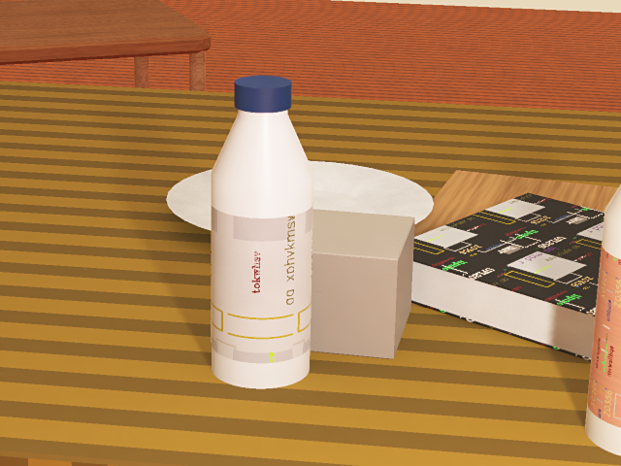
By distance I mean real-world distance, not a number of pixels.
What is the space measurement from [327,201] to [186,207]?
11.2 cm

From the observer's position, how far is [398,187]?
1.088m

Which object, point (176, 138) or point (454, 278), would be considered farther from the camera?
point (176, 138)

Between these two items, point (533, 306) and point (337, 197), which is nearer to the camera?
point (533, 306)

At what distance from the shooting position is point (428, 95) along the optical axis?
4017 mm

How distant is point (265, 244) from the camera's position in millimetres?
758

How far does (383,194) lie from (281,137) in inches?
13.22

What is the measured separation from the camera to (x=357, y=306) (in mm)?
818

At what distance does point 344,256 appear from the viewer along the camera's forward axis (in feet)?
2.656

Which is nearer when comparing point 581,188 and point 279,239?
point 279,239

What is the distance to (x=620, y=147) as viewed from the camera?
1.262 m

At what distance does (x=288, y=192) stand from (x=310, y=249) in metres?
0.041

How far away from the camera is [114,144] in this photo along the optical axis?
48.76 inches

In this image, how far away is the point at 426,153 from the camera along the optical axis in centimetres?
122.9

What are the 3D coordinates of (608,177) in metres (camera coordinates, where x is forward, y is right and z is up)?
(1.175, 0.242, 0.045)

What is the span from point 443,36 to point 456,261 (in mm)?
3985

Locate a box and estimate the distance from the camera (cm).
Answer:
[360, 282], 81.3 cm

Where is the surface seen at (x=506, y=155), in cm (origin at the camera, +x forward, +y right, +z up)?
(122.9, 16.6, 6.5)
